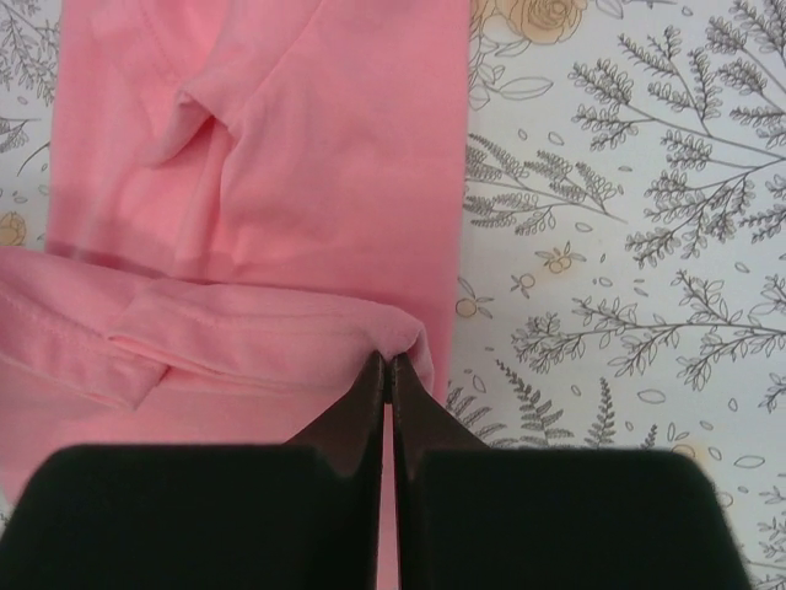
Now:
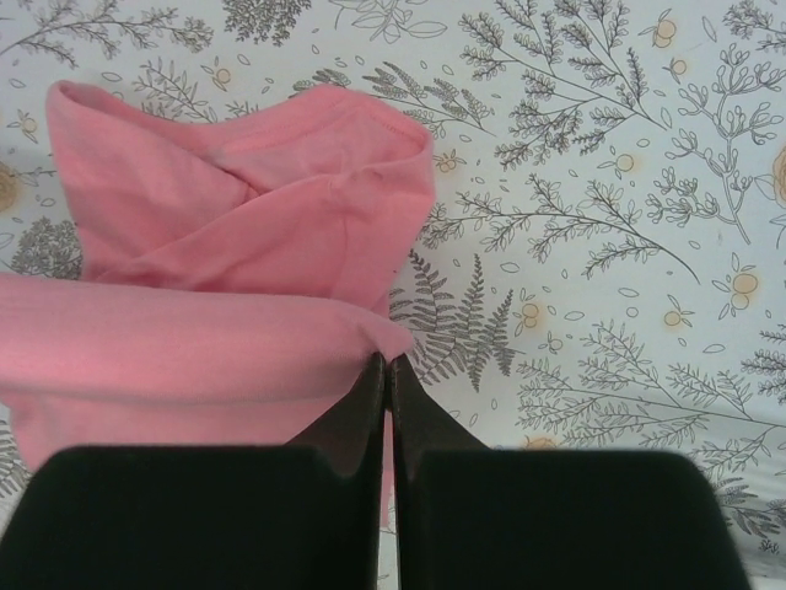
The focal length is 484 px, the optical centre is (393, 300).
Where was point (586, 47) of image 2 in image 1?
[758, 92]
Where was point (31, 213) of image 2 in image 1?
hidden
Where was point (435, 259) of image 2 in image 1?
[546, 387]
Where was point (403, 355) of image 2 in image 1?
on the gripper
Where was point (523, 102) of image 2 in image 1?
[665, 175]
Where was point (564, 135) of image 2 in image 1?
[727, 216]
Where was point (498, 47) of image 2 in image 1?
[625, 103]
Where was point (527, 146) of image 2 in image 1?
[672, 234]
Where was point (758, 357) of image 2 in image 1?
out of view
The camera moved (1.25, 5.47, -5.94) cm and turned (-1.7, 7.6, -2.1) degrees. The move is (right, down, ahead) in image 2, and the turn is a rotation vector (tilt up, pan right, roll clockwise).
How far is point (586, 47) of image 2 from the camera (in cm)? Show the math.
In image 1: (758, 92)
Lens distortion: small
Corrected for the turn = (758, 92) rotated by (1.7, -7.6, 2.1) degrees = (676, 105)
Parallax in x = 676 - 586 = 90 px
Pixels from centre = 676 - 393 = 283 px
Depth = (focal length * move right - pixels from centre * move ahead) / parallax = (484 * 1.25 - 283 * (-5.94)) / 90 = (605 - (-1681.02)) / 90 = 2286.02 / 90 = 25.4 cm
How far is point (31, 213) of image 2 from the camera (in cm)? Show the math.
In image 1: hidden, so can't triangulate
Estimated depth ≈ 28.0 cm
